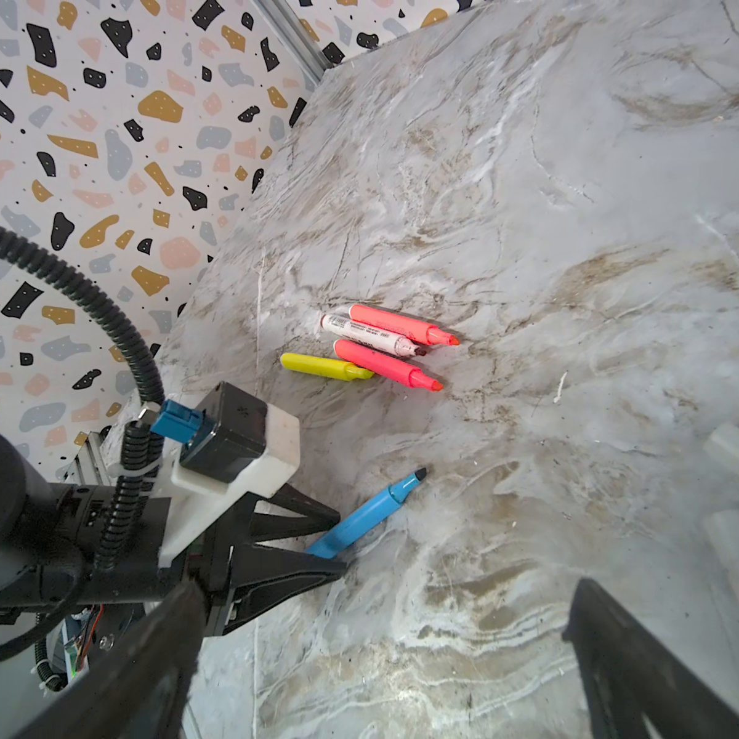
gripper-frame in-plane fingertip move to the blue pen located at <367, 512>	Left: 0.4 in, down: 4.5 in.
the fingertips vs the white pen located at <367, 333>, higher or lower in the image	Lower.
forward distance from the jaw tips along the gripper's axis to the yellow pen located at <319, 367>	10.5 in.
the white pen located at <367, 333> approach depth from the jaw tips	10.0 in.
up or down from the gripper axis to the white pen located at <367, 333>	Down.
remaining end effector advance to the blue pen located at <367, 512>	5.5 in.
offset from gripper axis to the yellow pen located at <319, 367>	Left: 2.2 in, down: 3.1 in.
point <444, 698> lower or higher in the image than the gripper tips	Lower.
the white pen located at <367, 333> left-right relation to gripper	Left.
